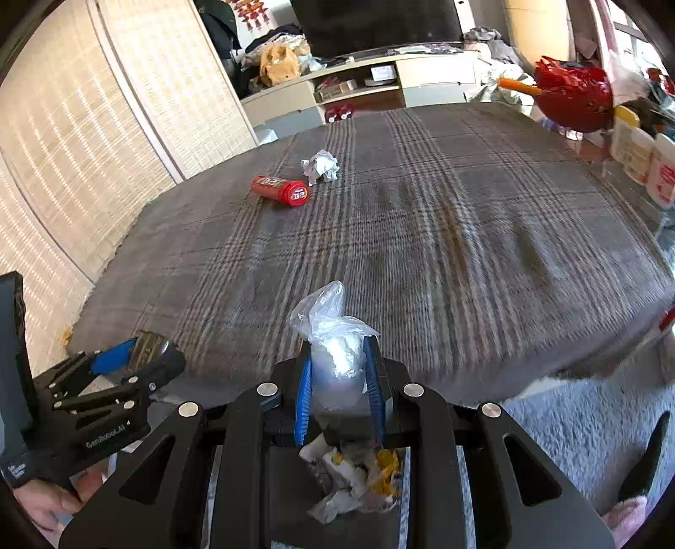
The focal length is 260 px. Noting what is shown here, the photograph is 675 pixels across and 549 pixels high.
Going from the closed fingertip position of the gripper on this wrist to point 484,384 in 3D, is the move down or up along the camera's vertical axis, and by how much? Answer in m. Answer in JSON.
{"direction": "down", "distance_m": 0.033}

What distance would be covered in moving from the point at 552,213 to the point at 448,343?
0.580 ft

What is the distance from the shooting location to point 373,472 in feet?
1.144

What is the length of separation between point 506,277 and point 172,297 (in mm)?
340

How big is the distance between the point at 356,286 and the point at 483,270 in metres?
0.099

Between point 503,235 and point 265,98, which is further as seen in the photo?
point 265,98

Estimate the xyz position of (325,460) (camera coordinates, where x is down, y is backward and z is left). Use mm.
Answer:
(309, -361, 19)

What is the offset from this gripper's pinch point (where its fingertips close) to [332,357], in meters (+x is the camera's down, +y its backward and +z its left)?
(-0.006, 0.033, 0.003)

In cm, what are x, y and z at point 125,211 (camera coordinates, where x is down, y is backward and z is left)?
(-21.4, -61.3, 68.1)

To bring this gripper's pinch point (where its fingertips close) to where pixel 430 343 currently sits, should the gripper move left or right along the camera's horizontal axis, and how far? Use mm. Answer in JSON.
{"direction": "right", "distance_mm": 58}

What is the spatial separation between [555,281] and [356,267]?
0.164 m

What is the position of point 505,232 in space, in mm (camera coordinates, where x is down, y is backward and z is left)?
(-39, -187, -145)

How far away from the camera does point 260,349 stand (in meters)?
0.187

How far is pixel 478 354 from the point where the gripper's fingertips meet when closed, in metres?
0.088

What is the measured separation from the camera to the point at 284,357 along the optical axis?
177 millimetres

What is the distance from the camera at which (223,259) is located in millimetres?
279

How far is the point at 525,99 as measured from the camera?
0.846m

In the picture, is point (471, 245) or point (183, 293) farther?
point (183, 293)

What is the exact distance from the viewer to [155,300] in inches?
10.86

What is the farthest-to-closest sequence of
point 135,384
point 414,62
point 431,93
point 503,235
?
point 431,93 > point 414,62 > point 503,235 > point 135,384

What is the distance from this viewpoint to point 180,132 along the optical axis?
0.673 m

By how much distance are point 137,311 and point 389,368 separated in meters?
0.347

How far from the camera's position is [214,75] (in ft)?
2.444

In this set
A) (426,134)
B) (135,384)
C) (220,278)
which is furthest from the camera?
(426,134)

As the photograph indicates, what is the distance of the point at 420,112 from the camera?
16.65 inches

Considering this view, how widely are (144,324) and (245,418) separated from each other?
287 millimetres

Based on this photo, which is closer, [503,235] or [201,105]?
[503,235]
